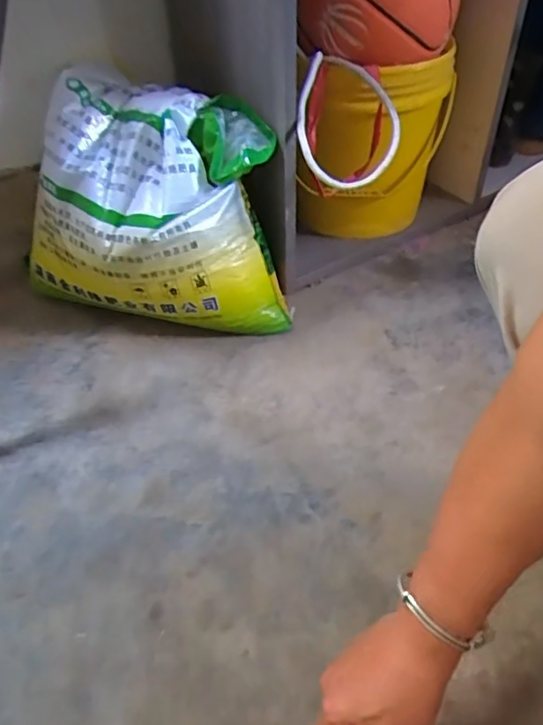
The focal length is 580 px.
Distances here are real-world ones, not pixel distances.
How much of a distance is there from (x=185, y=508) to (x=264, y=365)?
230mm

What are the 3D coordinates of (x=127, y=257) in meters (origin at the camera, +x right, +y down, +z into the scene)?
(-0.174, -0.127, 0.697)

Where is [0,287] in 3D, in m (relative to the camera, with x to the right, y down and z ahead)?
(-0.419, -0.115, 0.892)

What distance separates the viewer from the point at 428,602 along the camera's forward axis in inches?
14.02

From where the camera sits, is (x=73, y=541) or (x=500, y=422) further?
(x=73, y=541)

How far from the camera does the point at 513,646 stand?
51.3cm

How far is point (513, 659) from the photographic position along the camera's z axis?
1.661 ft

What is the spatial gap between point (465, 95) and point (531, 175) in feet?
1.84

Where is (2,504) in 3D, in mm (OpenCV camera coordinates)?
(-293, 154, 628)

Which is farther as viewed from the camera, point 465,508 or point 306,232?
point 306,232

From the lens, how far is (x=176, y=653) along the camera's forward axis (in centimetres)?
51.8

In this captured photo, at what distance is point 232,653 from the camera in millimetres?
518

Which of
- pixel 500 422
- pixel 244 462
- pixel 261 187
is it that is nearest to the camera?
pixel 500 422

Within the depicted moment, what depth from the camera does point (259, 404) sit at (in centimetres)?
72.5

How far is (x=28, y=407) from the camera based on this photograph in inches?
28.74

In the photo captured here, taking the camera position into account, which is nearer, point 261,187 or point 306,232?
point 261,187

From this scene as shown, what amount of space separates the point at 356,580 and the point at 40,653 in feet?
0.97

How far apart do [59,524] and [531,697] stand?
1.555 ft

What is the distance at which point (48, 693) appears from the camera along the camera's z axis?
0.49 meters

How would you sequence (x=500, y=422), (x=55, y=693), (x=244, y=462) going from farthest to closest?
(x=244, y=462) → (x=55, y=693) → (x=500, y=422)

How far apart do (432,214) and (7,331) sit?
0.72 m

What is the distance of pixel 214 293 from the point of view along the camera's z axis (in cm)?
75.7

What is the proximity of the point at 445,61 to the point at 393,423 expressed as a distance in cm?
50.8
